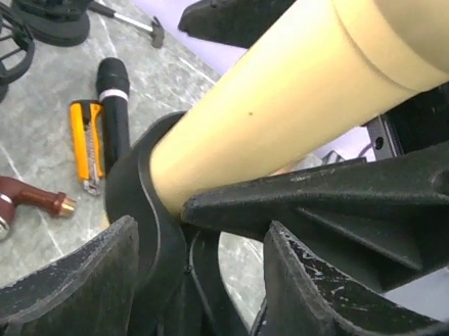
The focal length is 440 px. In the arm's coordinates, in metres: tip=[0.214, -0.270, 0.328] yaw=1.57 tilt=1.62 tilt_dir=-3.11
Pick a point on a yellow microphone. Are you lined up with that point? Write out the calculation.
Yellow microphone: pixel (438, 3)
Going straight down, the gripper lands at: (200, 227)
Offset right in the picture ≈ 0.004 m
Offset up in the picture ≈ -0.003 m
Picture right, in the arm's axes = (cos(yaw), sin(yaw)) = (cos(1.57), sin(1.57)) = (0.001, 1.000)
Picture up, in the arm's axes = (-sin(yaw), cos(yaw)) = (-1.000, 0.001)
Move = offset right · picture right + offset up · picture up = 0.004 · (0.001, 1.000) + (-0.003) · (-1.000, 0.001) = (0.003, 0.004) m
Target = tip + move = (0.214, -0.270) + (0.003, 0.004) = (0.217, -0.266) m
Length of the move = √(0.003² + 0.004²) = 0.005 m
Lined up (within 0.02 m)? 0.005 < 0.02, so yes
